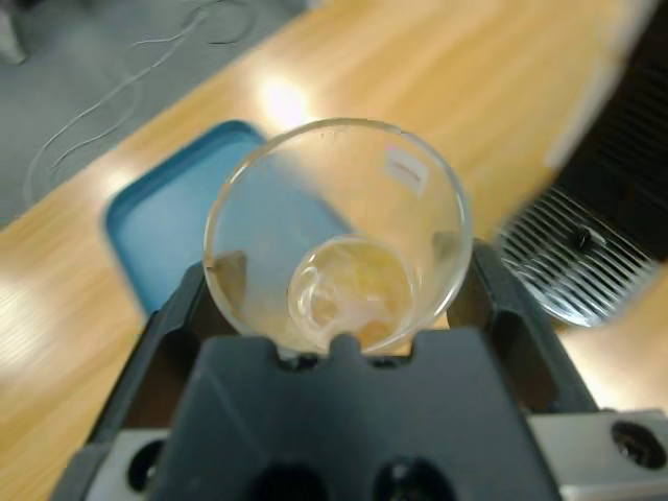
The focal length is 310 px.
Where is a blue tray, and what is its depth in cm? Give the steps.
Position in the image: (157, 218)
Endpoints: (124, 269), (246, 123)
Apparent span = √((246 − 124)² + (269 − 123)²) = 190 px
Actual span ≈ 17.1 cm
Depth = focal length × actual span / apparent span = 310 × 17.1 / 190 = 27.9 cm
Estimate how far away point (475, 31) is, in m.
0.30
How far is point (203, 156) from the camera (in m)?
0.30
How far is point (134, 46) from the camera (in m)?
1.69
